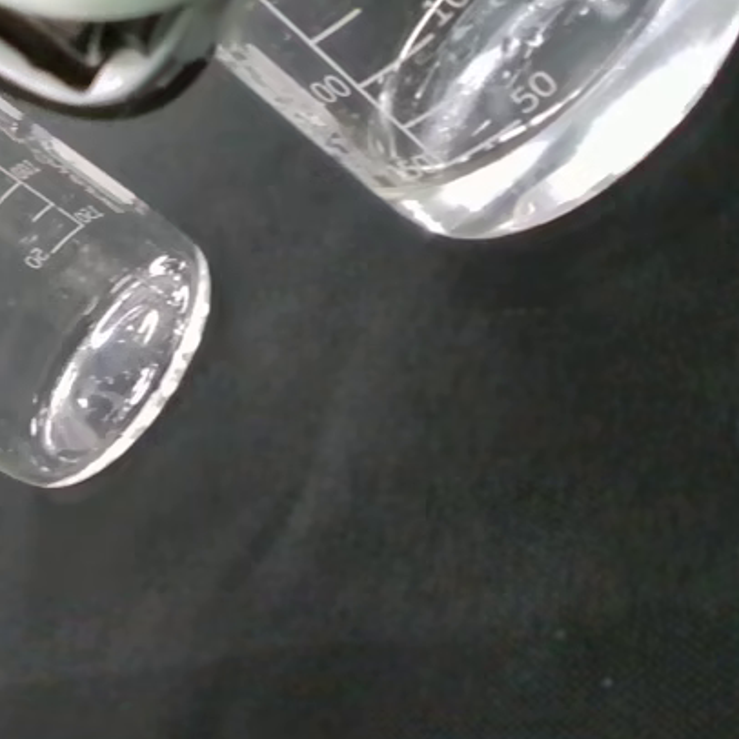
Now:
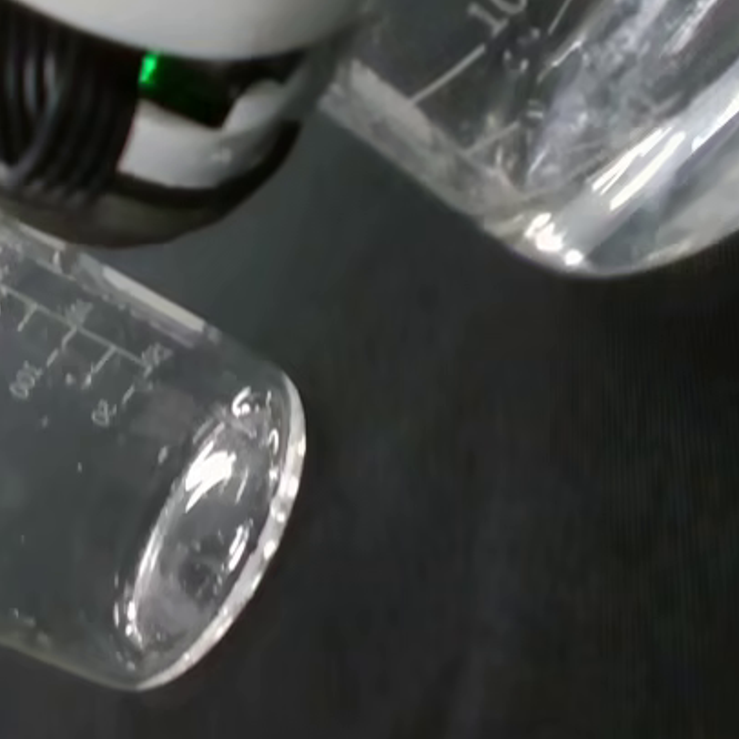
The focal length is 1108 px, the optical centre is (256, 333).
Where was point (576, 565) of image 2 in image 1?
[394, 423]
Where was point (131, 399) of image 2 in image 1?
[62, 249]
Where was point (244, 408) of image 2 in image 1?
[160, 271]
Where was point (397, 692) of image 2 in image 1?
[252, 505]
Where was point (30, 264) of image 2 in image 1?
out of view
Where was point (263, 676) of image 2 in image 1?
[150, 486]
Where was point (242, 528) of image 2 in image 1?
[148, 371]
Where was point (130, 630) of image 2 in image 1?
[44, 441]
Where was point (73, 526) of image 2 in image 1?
[4, 351]
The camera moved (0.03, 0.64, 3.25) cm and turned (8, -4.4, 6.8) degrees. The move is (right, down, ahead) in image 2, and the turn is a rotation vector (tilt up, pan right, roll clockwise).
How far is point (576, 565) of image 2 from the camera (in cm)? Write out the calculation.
Match in image 1: (394, 423)
Lens distortion: small
With the camera's turn undone = (394, 423) rotated by (-8, 4.4, -6.8) degrees = (505, 561)
Disparity in x = 505 - 576 = -71 px
Pixels from centre = 505 - 256 = 249 px
Depth = (focal length · move right - pixels from centre · move ahead) / disparity = (1108 · 0.03 - 249 · 3.25) / (-71) = (33.24 - 809.25) / (-71) = -776.01 / (-71) = 10.9 cm
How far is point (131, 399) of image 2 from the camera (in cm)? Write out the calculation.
Match in image 1: (62, 249)
Lens distortion: small
With the camera's turn undone = (62, 249) rotated by (-8, 4.4, -6.8) degrees = (149, 422)
Disparity in y = 422 - 399 = 23 px
Pixels from centre = 422 - 333 = 89 px
Depth = (focal length · move down - pixels from centre · move ahead) / disparity = (1108 · 0.64 - 89 · 3.25) / 23 = (709.12 - 289.25) / 23 = 419.87 / 23 = 18.3 cm
